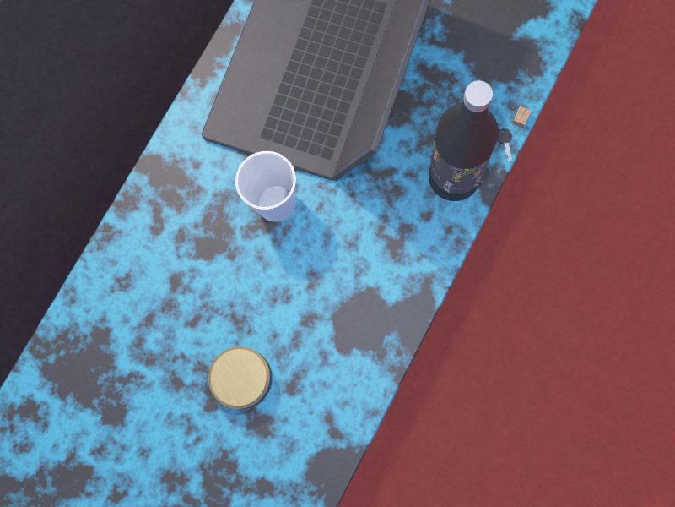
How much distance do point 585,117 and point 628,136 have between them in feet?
0.36

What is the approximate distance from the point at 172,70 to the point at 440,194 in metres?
0.76

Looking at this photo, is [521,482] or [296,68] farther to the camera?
[521,482]

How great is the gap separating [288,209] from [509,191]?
2.985ft

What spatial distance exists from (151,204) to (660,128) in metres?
1.29

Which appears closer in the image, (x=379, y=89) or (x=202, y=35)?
(x=379, y=89)

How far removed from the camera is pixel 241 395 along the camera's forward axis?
1094mm

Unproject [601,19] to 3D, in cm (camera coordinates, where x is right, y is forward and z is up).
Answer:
(65.2, 198.4, 57.7)

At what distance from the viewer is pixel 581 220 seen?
188.1cm

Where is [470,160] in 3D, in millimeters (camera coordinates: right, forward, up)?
(164, 990, 115)

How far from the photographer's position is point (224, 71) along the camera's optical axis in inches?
48.57

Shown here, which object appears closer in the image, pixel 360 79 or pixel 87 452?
pixel 87 452

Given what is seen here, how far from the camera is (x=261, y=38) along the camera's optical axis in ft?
4.03

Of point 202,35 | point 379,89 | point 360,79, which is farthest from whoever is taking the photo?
point 202,35

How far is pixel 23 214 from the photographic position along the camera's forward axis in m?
1.39

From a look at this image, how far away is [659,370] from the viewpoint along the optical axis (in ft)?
5.91

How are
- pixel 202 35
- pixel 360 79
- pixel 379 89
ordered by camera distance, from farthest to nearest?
1. pixel 202 35
2. pixel 360 79
3. pixel 379 89

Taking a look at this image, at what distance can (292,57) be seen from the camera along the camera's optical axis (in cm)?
121.8

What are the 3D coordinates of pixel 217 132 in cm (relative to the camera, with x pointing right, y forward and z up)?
(-18.0, 120.1, 18.1)

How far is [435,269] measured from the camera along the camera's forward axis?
3.779 ft

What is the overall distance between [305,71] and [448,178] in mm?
296

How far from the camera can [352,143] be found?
112.4 centimetres

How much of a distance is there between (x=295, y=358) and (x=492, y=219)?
35.35 inches
